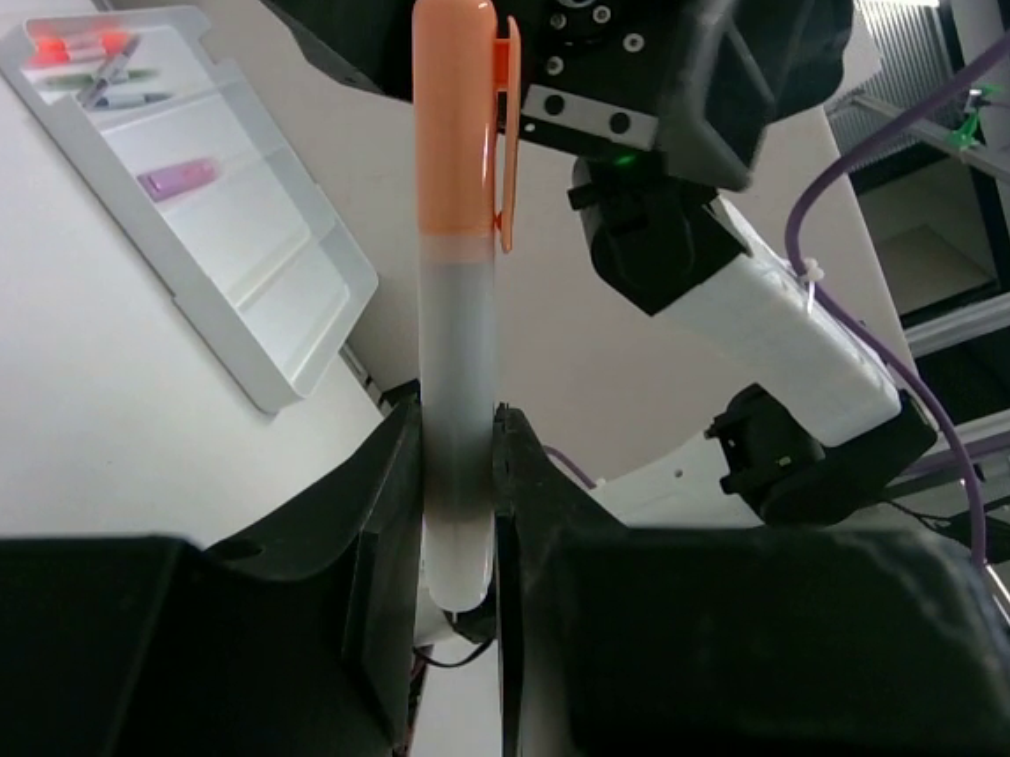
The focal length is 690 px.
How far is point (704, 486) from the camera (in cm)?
49.3
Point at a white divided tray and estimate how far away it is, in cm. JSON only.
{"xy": [254, 254], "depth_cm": 68.7}
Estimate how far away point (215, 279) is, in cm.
61.8
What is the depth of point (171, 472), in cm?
49.5
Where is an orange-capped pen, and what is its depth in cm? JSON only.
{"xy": [465, 66], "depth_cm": 11.4}
